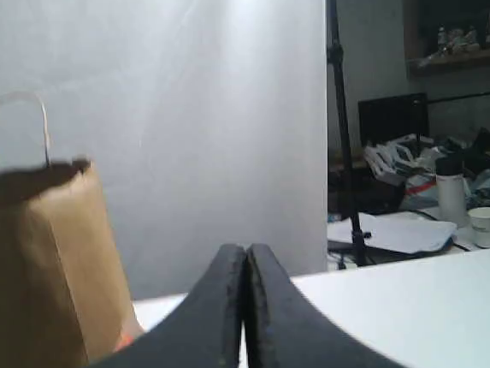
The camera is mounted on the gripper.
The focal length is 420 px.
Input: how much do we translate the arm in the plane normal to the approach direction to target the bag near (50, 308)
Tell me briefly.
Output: Go 15.3 centimeters left and 14.8 centimeters down.
